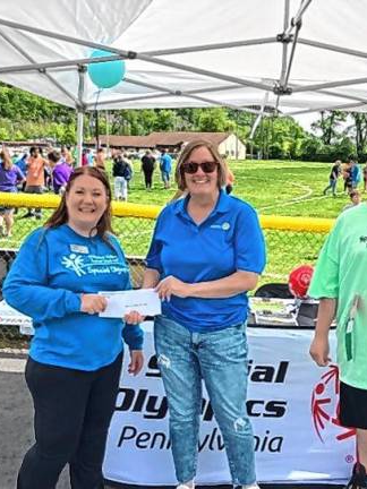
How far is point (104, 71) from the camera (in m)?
5.172
